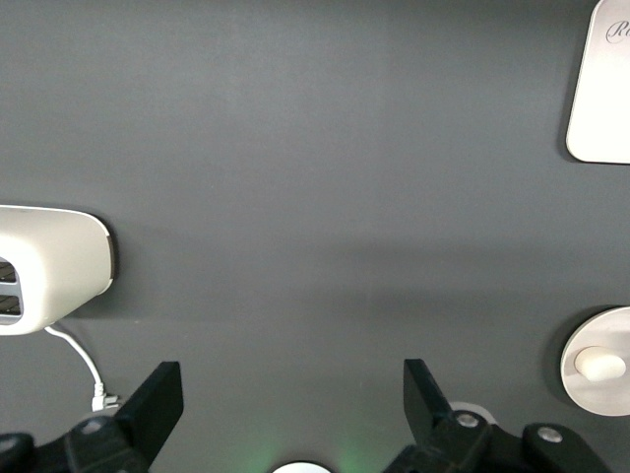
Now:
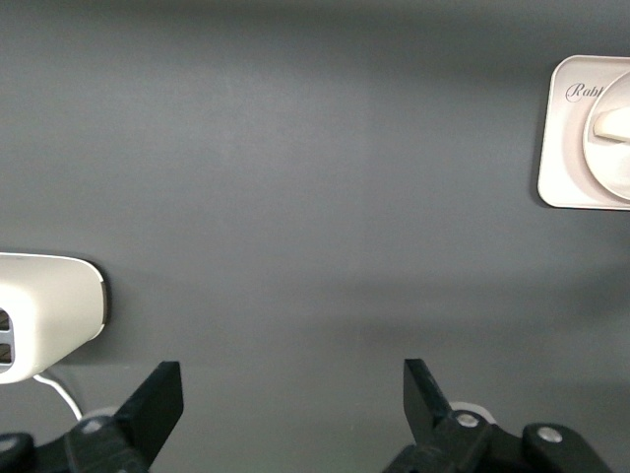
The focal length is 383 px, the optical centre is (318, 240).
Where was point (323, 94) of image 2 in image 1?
[337, 34]
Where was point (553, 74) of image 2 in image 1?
[594, 11]
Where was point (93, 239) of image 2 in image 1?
[96, 193]
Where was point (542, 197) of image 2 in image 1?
[571, 151]
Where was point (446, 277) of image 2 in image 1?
[462, 235]
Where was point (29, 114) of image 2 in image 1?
[20, 56]
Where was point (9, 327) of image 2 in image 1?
[16, 280]
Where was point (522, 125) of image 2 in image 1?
[554, 71]
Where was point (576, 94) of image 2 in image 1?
[618, 34]
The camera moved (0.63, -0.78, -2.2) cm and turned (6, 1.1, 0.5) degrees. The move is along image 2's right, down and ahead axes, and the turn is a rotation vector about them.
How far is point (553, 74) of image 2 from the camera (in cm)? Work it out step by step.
Match in image 1: (594, 11)
Lens distortion: small
With the camera's turn undone = (594, 11) rotated by (-6, -1.1, -0.5) degrees = (567, 63)
Shift in x = 567 - 553 = 14 px
Pixels from centre = 567 - 318 = 249 px
Depth = (focal length * move right - pixels from centre * move ahead) / shift = (383 * 0.63 - 249 * (-2.2)) / 14 = (241.29 - (-547.8)) / 14 = 789.09 / 14 = 56.4 cm
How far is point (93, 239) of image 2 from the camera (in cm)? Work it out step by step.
Match in image 1: (96, 193)
Lens distortion: small
With the camera's turn undone = (96, 193) rotated by (-6, -1.1, -0.5) degrees = (87, 235)
Shift in x = 87 - 93 = -6 px, too small to triangulate
Depth ≈ 59.8 cm
